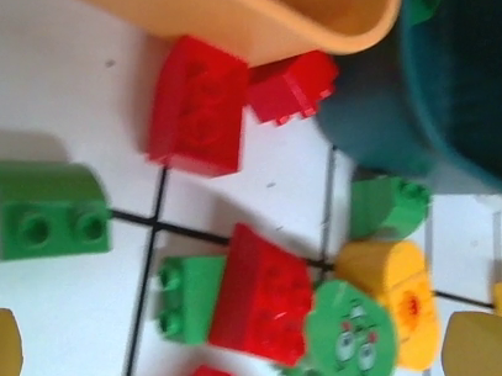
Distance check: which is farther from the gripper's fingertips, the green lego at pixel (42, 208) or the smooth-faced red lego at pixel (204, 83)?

smooth-faced red lego

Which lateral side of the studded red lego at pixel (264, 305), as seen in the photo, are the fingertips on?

left

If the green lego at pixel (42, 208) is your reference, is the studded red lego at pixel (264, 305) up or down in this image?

down

